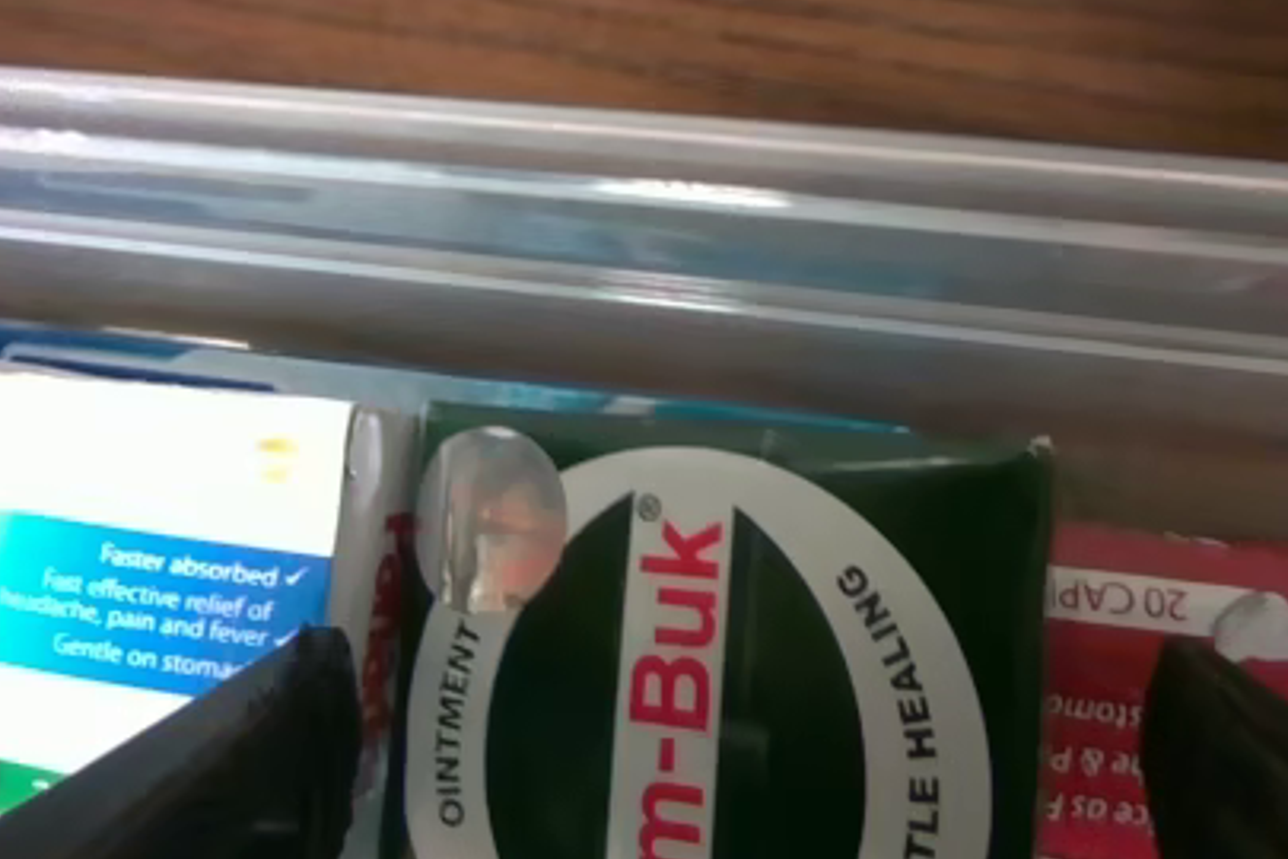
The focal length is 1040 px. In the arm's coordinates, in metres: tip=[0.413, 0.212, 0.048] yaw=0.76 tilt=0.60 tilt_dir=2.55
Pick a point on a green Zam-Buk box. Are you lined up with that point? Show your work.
Green Zam-Buk box: at (726, 720)
Where the gripper would land if lowered vertically: (745, 718)
Error right in the picture ≈ -0.001 m
Error up in the picture ≈ 0.001 m
Picture right, in the arm's axes = (cos(yaw), sin(yaw)) = (cos(0.76), sin(0.76)) = (0.725, 0.689)
Picture up, in the arm's axes = (-sin(yaw), cos(yaw)) = (-0.689, 0.725)
Move = error right × picture right + error up × picture up = -0.001 × (0.725, 0.689) + 0.001 × (-0.689, 0.725) = (-0.001, 0.000) m
Target = tip + move = (0.413, 0.212) + (-0.001, 0.000) = (0.412, 0.212) m
Distance to move = √((-0.001)² + 0.000²) = 0.001 m
Lined up (within 0.02 m)? 0.001 < 0.02, so yes
